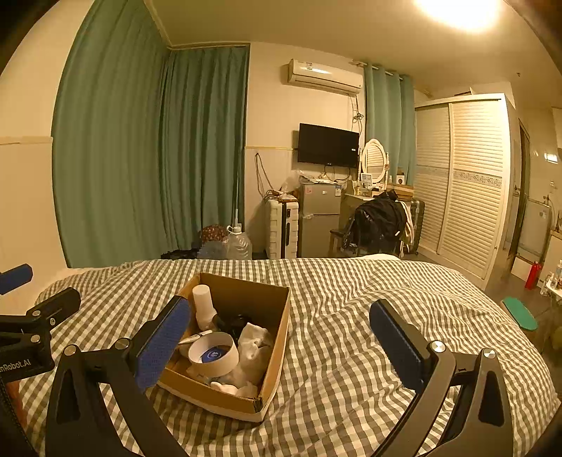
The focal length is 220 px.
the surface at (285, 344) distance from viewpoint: 34.7 cm
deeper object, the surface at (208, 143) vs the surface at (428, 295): the surface at (208, 143)
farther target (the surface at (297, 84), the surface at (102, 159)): the surface at (297, 84)
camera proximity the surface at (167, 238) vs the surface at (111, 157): the surface at (111, 157)
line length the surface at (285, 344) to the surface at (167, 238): 223.9 cm
